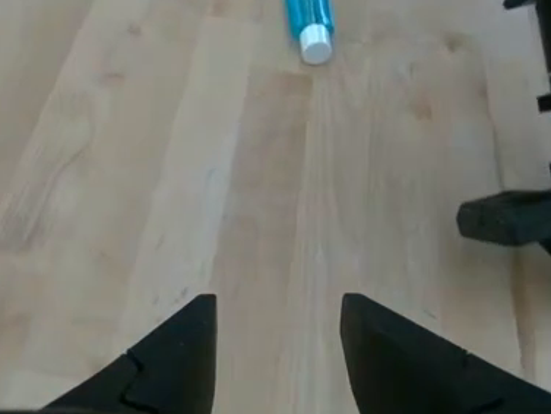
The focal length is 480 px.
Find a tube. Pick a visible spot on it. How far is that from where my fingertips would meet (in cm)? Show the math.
Where the fingertips would meet: at (277, 309), depth: about 11.0 cm
Tube: at (307, 12), depth: about 37.2 cm
Forward = object depth - fingertip depth = 37.2 - 11.0 = 26.2 cm
Right of the fingertips: about 4.9 cm
Down from the fingertips: about -18.8 cm
Straight-line distance = sqrt(forward^2 + right^2 + down^2) = sqrt(26.2^2 + 4.9^2 + (-18.8)^2) = 32.6 cm
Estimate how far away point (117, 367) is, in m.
0.070
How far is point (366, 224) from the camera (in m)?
0.306
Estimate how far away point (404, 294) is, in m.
0.285
